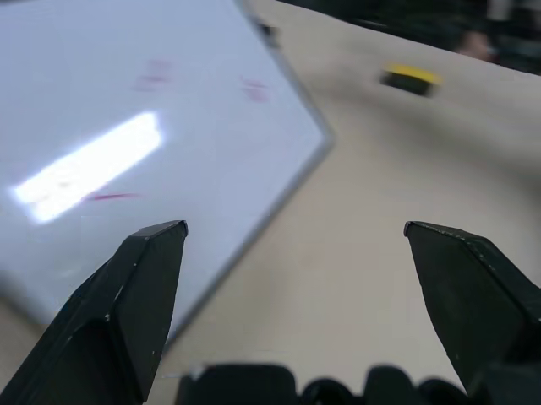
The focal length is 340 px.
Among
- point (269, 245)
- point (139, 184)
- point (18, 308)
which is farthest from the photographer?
point (269, 245)

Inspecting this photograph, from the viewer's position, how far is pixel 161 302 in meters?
0.08

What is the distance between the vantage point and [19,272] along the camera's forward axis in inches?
5.49

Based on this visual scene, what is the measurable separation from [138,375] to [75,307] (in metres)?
0.02

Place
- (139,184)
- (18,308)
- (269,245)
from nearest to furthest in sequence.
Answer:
(18,308), (139,184), (269,245)

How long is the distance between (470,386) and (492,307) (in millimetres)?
20

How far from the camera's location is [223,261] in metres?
0.21

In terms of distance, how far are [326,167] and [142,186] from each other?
6.87 inches

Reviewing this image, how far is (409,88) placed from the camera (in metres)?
0.44

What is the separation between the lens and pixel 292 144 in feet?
0.92

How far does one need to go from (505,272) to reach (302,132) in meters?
0.24

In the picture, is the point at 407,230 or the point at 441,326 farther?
the point at 407,230

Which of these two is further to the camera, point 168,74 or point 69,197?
point 168,74

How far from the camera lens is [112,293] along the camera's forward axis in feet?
0.20

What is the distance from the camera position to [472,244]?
0.245ft

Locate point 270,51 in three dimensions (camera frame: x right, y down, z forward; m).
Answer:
(-0.001, -0.137, 0.297)

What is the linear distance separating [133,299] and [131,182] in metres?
0.13

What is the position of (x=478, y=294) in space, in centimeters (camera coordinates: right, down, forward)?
(4.4, 1.9, 7.0)

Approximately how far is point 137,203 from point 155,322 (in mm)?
116

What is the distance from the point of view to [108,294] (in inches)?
2.43

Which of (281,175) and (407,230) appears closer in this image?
(407,230)

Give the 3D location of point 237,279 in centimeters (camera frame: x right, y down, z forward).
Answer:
(-2.1, 4.8, 21.5)

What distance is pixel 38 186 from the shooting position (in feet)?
0.49
